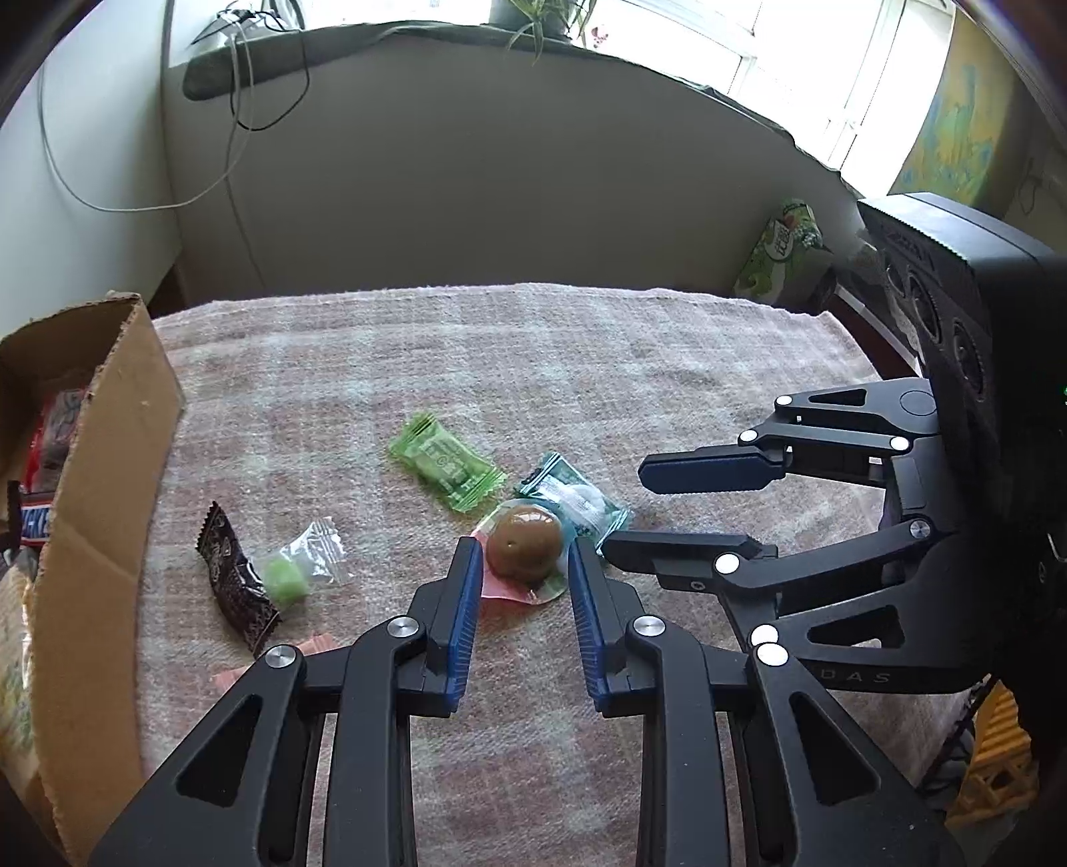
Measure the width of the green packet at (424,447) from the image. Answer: 22 mm.
